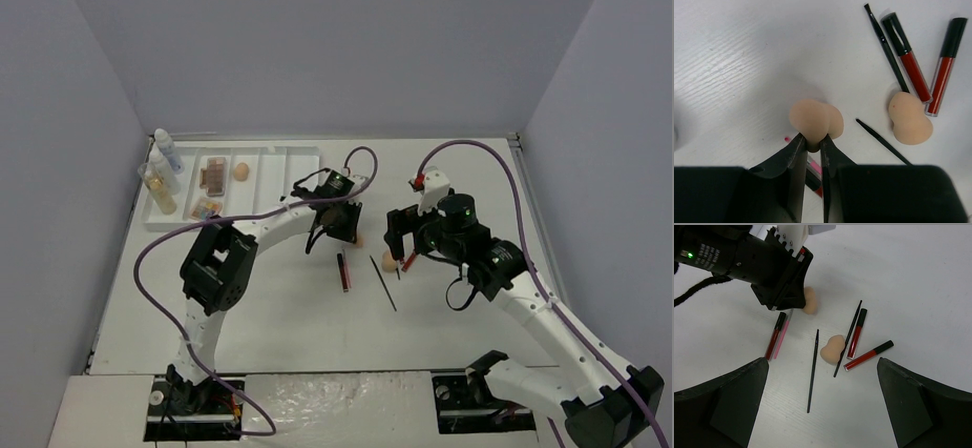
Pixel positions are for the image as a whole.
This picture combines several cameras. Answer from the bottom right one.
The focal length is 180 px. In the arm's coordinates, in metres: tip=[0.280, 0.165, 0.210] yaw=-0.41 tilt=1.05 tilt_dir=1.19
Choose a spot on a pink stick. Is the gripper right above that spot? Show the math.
Pink stick: pixel (783, 334)
Going straight down, the gripper lands at: (829, 367)
Offset right in the image ≈ -0.092 m
Offset up in the image ≈ 0.067 m
Image right, in the arm's axes = (cos(yaw), sin(yaw)) = (cos(-0.41), sin(-0.41)) = (0.917, -0.399)
Image up, in the arm's axes = (-sin(yaw), cos(yaw)) = (0.399, 0.917)
Move = offset right × image right + offset up × image up = -0.092 × (0.917, -0.399) + 0.067 × (0.399, 0.917) = (-0.058, 0.098) m
Goal = tip + move = (0.280, 0.165) + (-0.058, 0.098) = (0.222, 0.263) m
Length of the move = √((-0.058)² + 0.098²) = 0.114 m
Lined up (within 0.02 m)? 0.114 ≥ 0.02, so no
